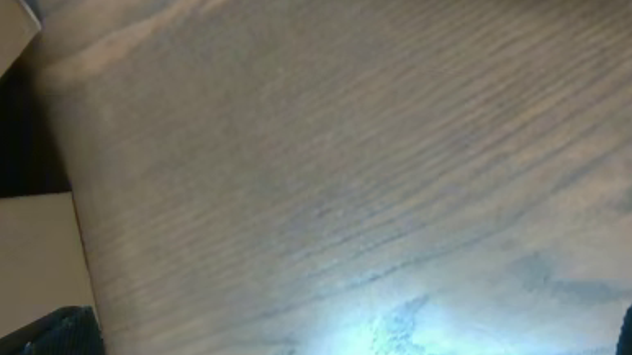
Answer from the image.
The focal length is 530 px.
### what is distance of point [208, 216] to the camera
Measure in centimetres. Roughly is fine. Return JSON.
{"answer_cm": 29}

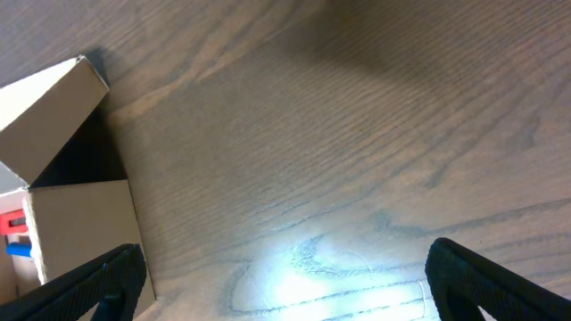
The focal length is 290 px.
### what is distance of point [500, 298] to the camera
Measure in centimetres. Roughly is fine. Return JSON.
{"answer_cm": 6}

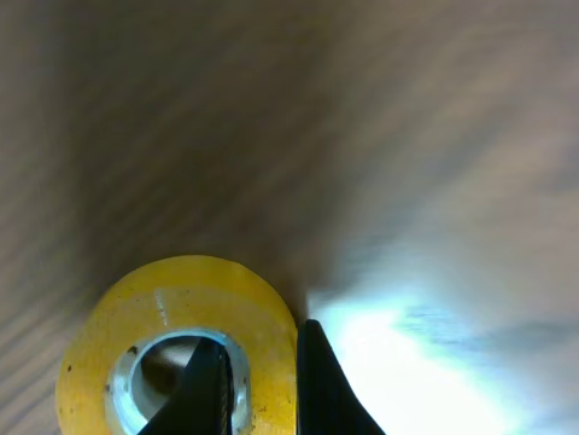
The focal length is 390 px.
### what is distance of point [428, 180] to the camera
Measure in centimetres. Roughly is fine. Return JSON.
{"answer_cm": 9}

